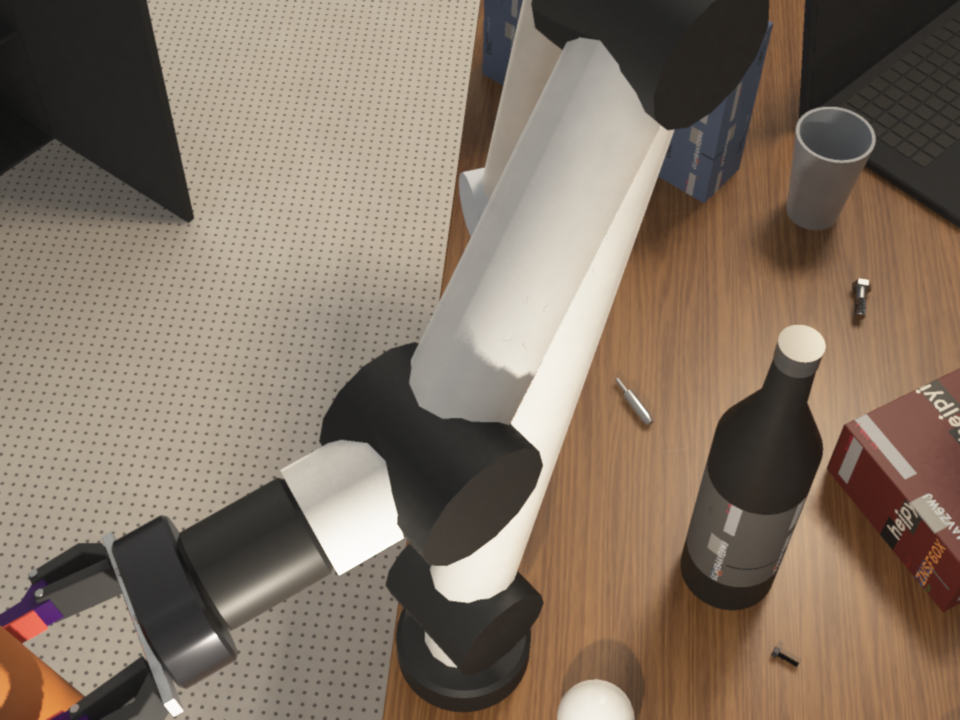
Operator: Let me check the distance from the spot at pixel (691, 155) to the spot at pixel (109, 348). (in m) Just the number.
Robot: 1.22
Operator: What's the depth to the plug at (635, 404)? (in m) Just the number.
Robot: 1.22
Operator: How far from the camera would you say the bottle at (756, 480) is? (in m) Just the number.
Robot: 0.96
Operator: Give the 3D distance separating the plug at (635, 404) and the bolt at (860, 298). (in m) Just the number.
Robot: 0.25
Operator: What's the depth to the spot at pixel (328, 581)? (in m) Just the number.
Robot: 2.01
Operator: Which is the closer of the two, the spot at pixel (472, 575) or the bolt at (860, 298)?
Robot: spot at pixel (472, 575)
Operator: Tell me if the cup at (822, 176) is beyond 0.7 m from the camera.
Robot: Yes.
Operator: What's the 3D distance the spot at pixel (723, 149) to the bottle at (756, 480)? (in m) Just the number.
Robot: 0.46
